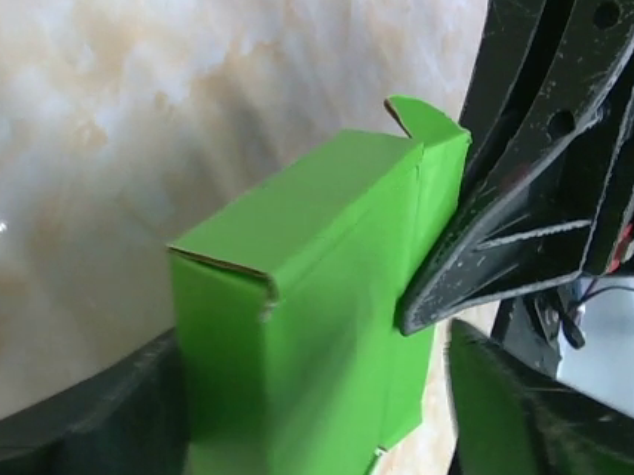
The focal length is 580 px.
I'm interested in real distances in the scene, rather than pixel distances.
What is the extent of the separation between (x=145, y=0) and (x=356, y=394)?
0.438 feet

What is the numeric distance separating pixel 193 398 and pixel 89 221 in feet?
0.21

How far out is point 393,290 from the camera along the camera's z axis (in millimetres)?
166

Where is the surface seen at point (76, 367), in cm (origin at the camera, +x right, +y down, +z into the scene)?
(-6.4, 3.5, 15.2)

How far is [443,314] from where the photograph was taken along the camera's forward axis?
19.1 cm

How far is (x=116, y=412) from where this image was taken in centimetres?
8.9

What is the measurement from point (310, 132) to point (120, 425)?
0.17m

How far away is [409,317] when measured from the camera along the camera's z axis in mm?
178

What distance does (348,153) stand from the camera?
0.484 ft

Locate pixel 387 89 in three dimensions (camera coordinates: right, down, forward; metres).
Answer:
(0.036, -0.075, 0.299)

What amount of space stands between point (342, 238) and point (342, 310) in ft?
0.07

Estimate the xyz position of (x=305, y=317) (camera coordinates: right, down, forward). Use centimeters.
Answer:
(-0.2, 1.6, 11.9)

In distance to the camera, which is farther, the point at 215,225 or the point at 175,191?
the point at 175,191

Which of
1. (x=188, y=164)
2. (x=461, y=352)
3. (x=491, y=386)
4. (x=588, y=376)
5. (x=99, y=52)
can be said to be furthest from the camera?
(x=588, y=376)

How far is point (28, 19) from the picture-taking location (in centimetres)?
14.8

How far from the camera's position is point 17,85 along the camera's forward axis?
14.4 centimetres

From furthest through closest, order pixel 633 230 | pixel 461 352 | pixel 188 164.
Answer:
pixel 633 230, pixel 188 164, pixel 461 352

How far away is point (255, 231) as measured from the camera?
0.374 ft

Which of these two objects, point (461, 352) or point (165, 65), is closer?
point (461, 352)

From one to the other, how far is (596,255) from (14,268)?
0.619 ft

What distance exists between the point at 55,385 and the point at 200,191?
0.08m

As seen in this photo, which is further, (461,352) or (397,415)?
(397,415)

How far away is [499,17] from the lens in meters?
0.19
